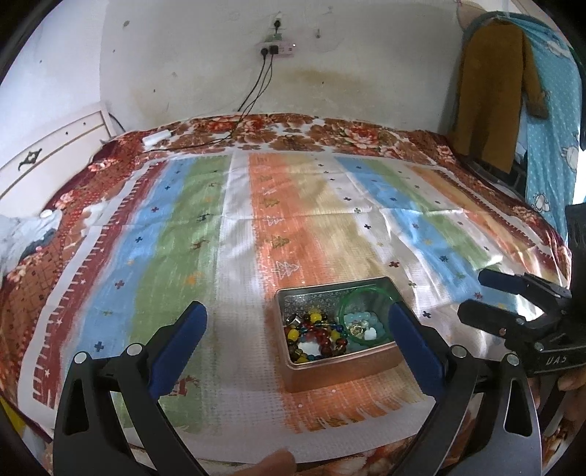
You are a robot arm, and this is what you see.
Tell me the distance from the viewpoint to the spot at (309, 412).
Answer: Approximately 17.7 centimeters
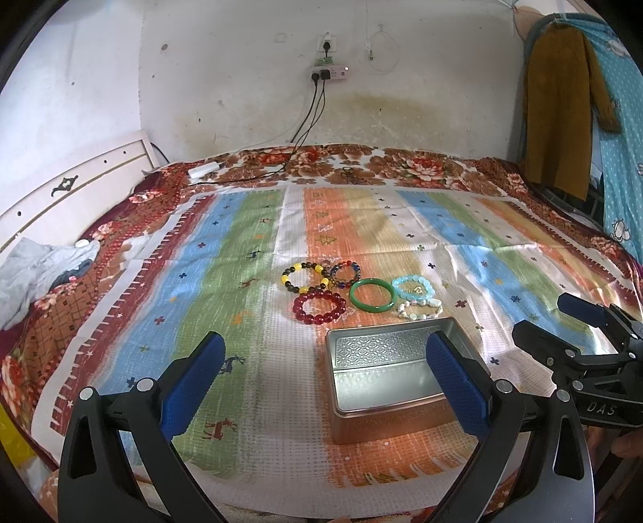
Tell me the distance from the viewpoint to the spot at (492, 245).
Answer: Approximately 51.0 centimeters
